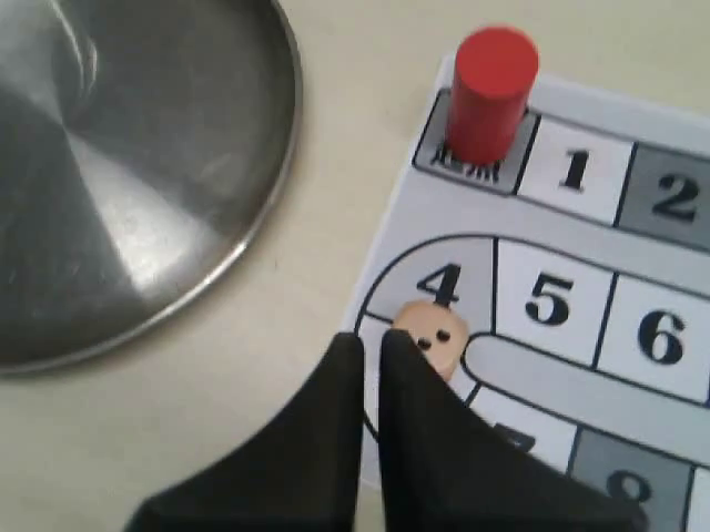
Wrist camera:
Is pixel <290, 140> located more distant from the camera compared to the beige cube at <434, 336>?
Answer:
Yep.
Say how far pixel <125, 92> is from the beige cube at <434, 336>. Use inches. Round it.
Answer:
Estimated: 9 in.
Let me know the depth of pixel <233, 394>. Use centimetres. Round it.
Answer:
The camera is 25 cm from pixel <233, 394>.
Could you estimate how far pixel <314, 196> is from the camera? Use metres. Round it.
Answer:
That's 0.28 m.
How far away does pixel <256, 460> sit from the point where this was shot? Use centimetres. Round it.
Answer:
It's roughly 7 cm from the lens.
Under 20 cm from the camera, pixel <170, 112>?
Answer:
Nope.
